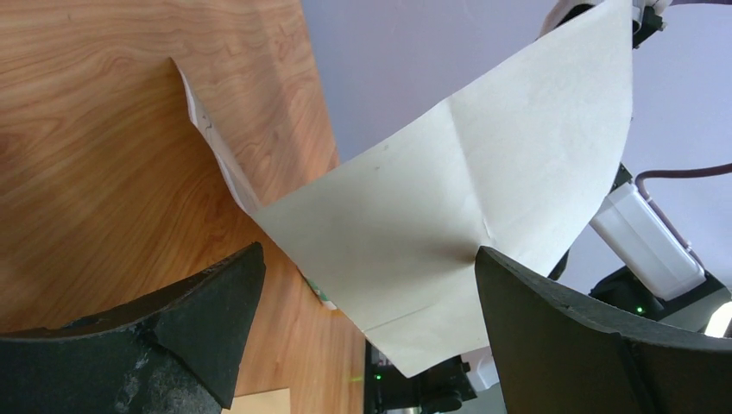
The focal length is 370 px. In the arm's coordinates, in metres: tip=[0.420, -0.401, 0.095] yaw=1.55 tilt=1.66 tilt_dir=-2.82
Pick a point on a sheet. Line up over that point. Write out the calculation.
Sheet: pixel (491, 176)
Where the gripper would land: (179, 289)
Offset right in the picture ≈ -0.026 m (as if seen from straight overhead; perspective puts the point's pixel right of the landing spot)
Offset up in the picture ≈ -0.006 m (as if seen from straight overhead; perspective puts the point's pixel above the landing spot)
Picture right, in the arm's axes = (cos(yaw), sin(yaw)) = (cos(1.55), sin(1.55)) = (0.021, 1.000)
Picture up, in the arm's axes = (-sin(yaw), cos(yaw)) = (-1.000, 0.021)
Move = offset right × picture right + offset up × picture up = -0.026 × (0.021, 1.000) + (-0.006) × (-1.000, 0.021) = (0.005, -0.026) m
Goal = tip + move = (0.420, -0.401) + (0.005, -0.026) = (0.425, -0.427) m
Distance to move = √(0.005² + (-0.026)²) = 0.026 m
Already lined up (within 0.02 m)? 0.026 ≥ 0.02, so no
